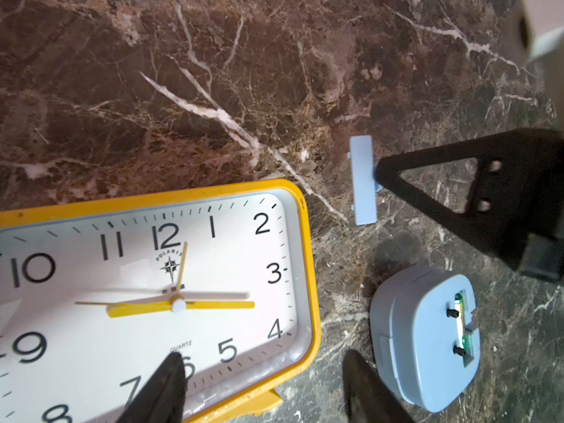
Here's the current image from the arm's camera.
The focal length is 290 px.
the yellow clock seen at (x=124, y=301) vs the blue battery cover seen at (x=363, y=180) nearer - The yellow clock.
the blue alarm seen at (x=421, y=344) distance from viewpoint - 8.6 inches.
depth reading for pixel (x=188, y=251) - 5.3 inches.
